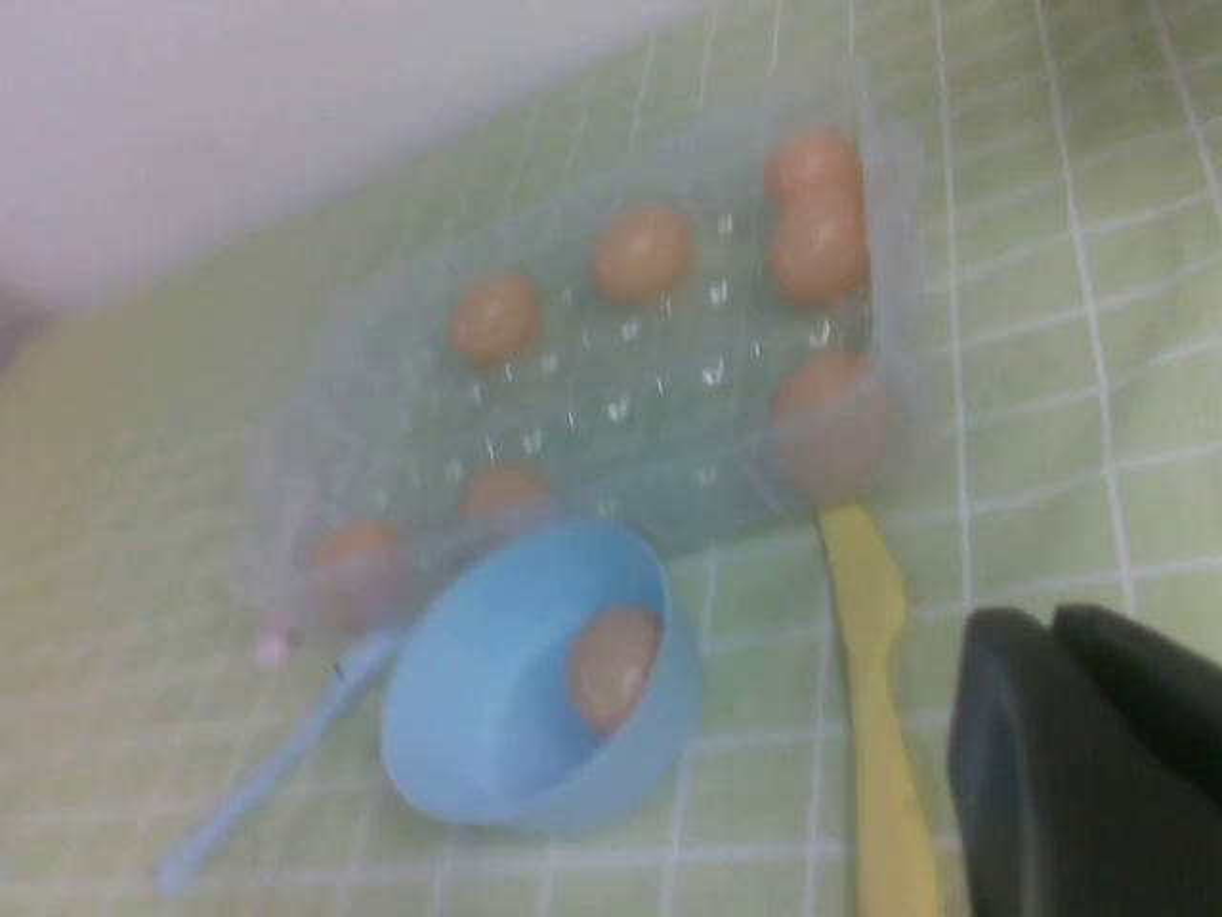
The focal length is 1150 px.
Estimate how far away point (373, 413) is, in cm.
64.0
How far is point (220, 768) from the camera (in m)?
0.550
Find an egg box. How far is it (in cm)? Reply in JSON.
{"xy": [646, 419], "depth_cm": 52.1}
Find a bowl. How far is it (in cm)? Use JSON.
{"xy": [485, 740], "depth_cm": 44.0}
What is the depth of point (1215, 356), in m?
0.369
